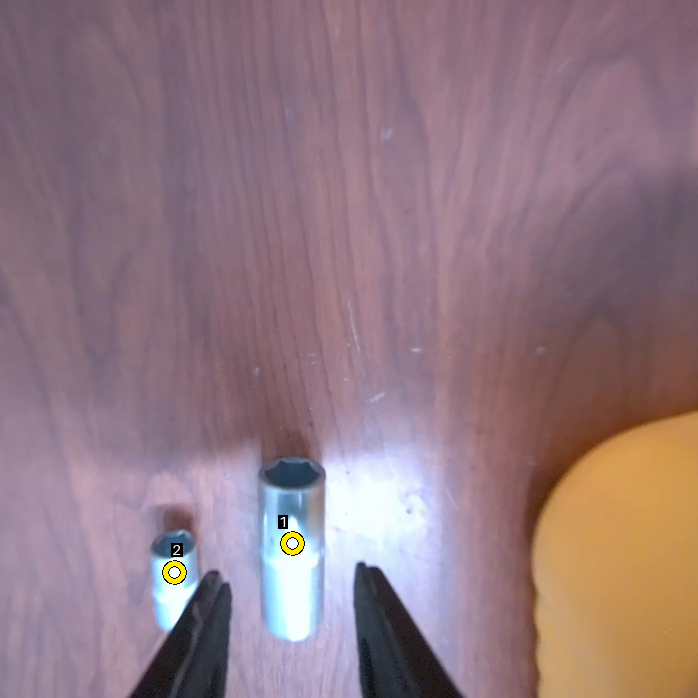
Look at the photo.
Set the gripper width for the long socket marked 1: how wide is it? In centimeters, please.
1.9 centimeters.
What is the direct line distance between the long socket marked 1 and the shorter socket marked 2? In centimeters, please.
3.8 centimeters.
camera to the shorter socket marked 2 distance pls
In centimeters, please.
11.8 centimeters.
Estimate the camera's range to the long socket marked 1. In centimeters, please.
11.1 centimeters.
